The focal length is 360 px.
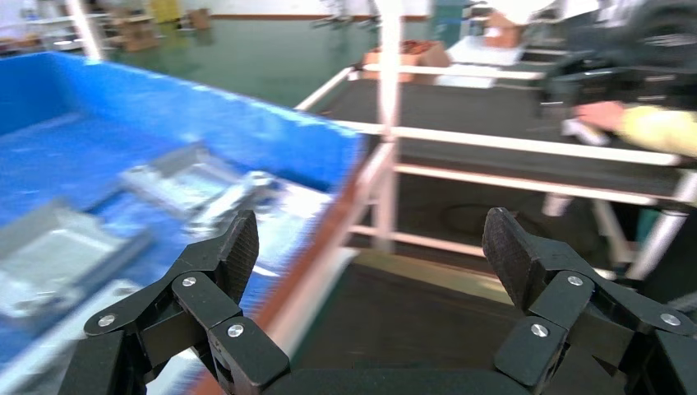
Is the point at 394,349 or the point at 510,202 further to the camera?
the point at 510,202

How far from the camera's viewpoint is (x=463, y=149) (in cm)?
99.9

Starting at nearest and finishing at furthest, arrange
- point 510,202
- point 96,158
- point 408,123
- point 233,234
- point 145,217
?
1. point 233,234
2. point 145,217
3. point 96,158
4. point 408,123
5. point 510,202

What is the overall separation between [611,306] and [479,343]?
1.464 ft

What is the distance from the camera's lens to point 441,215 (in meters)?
1.390

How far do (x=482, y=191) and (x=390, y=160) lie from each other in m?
1.039

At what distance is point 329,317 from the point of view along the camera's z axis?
545 mm

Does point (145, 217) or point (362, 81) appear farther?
point (362, 81)

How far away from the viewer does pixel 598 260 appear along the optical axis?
1.177 m

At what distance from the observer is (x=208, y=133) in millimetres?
468

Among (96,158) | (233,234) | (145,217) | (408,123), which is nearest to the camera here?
(233,234)

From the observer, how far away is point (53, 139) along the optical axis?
1.563 ft

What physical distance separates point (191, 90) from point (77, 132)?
0.193 metres

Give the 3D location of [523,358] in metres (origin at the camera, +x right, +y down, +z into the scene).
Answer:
(0.037, 0.033, 0.075)

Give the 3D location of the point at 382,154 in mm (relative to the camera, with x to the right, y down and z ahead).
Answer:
(52, -74, 560)

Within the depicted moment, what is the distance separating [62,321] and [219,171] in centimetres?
22.7

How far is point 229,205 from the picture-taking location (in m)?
0.352

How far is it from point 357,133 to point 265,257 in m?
0.153

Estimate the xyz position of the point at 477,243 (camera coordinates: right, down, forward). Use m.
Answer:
(0.447, 0.144, 1.252)

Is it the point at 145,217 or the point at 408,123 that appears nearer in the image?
the point at 145,217

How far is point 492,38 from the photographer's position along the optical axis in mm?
3193

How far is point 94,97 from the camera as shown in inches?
20.25

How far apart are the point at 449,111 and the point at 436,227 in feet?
1.383
